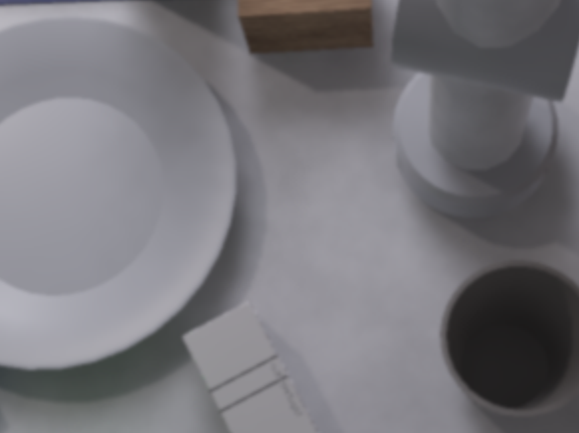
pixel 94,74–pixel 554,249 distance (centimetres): 31.5
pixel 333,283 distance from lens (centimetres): 70.8
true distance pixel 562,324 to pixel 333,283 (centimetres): 14.6
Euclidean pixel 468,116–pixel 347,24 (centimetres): 14.2
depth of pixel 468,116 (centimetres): 60.4
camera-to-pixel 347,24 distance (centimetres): 71.5
